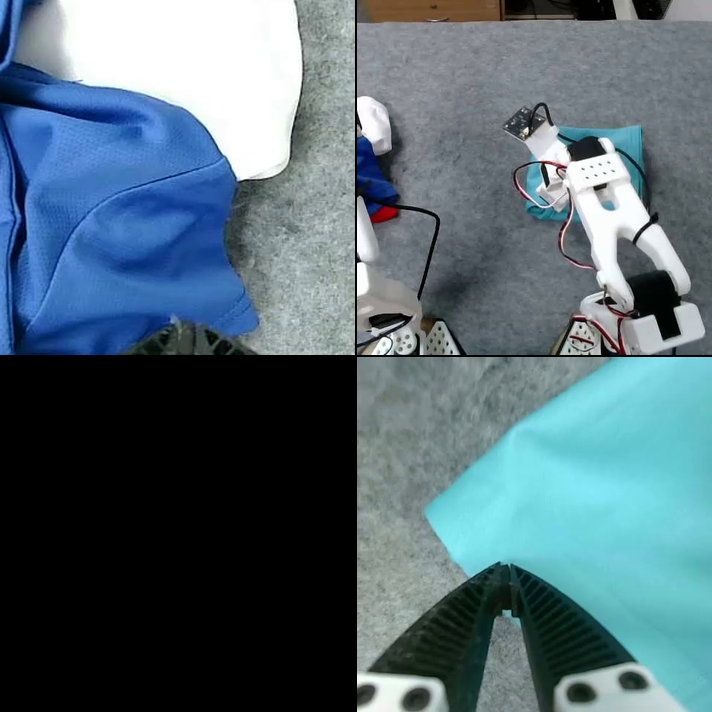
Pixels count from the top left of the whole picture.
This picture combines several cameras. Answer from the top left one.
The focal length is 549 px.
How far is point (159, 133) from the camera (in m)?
0.185
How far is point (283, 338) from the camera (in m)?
0.274
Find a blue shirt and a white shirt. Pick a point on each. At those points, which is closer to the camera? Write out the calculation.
Blue shirt: at (27, 243), depth ≈ 18.2 cm
White shirt: at (172, 36), depth ≈ 20.9 cm
Depths: 18.2 < 20.9
Closer to the camera: blue shirt
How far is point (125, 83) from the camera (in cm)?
20.8
